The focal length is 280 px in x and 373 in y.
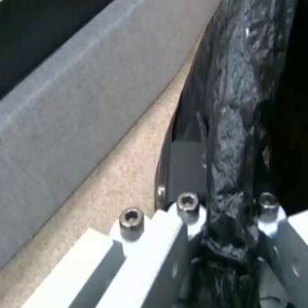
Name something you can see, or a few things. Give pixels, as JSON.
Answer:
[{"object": "black bag", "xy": [232, 160]}]

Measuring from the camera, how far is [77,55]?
17.61 inches

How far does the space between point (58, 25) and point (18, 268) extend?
29.6 centimetres

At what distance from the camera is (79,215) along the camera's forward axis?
50.4 centimetres

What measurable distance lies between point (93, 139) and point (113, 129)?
0.144 feet

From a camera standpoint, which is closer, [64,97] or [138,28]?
[64,97]

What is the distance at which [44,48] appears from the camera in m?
0.429

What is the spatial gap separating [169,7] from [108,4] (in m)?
0.139

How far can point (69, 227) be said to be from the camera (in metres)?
0.497

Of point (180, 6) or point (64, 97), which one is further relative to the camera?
point (180, 6)

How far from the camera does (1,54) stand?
383 millimetres

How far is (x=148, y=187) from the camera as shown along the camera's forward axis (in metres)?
0.510

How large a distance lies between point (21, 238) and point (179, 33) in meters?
0.429

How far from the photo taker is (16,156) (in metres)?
0.424

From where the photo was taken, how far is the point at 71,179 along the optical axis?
512 millimetres

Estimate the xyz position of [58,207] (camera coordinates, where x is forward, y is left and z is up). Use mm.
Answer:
(514, 164, -69)

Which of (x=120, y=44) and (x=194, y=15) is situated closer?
(x=120, y=44)

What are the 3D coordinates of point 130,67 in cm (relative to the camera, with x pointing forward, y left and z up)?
(53.1, 4.3, 12.2)
